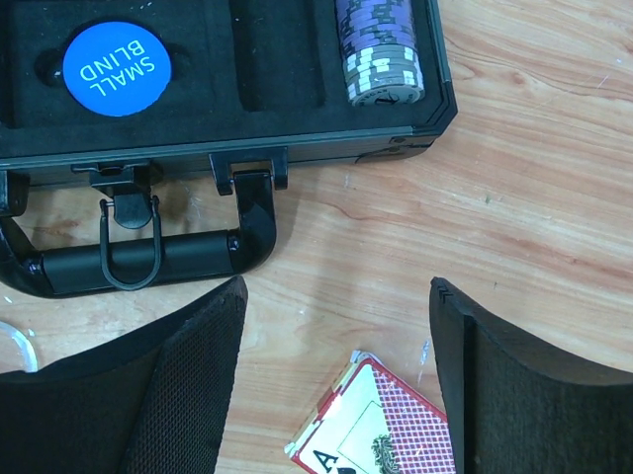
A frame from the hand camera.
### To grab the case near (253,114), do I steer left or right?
Left

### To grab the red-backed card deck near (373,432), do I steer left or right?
Right

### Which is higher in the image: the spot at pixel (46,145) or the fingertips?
The spot at pixel (46,145)

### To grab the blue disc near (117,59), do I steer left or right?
Left

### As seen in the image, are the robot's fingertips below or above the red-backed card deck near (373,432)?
Above

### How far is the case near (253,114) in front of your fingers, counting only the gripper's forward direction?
About 9.2 cm

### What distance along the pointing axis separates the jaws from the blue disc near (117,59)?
About 12.0 cm

